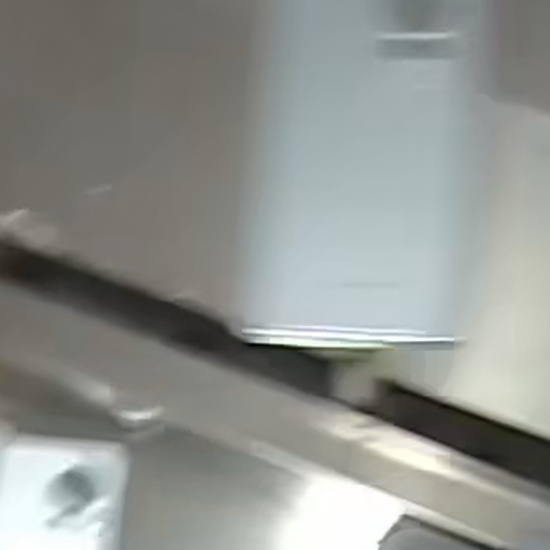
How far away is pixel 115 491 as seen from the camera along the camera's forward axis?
2.203 feet

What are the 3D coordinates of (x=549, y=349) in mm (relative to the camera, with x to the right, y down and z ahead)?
(181, 49, 738)

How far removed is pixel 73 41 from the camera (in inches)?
31.20

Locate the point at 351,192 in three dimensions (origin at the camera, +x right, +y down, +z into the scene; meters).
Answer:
(0.028, -0.030, 0.413)

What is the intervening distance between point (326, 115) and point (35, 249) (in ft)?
0.98

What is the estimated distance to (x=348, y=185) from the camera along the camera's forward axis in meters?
0.41

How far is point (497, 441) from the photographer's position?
0.67m

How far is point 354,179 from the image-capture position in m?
0.41

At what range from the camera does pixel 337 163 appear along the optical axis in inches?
16.34

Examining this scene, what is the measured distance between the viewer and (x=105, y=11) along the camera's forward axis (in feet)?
2.60

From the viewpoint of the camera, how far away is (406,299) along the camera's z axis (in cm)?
40.3

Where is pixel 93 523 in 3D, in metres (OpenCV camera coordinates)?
(-0.109, 0.149, 0.667)

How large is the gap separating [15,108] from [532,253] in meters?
0.36

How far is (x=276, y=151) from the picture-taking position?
16.44 inches

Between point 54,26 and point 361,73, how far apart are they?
16.51 inches

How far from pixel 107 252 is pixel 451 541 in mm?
267
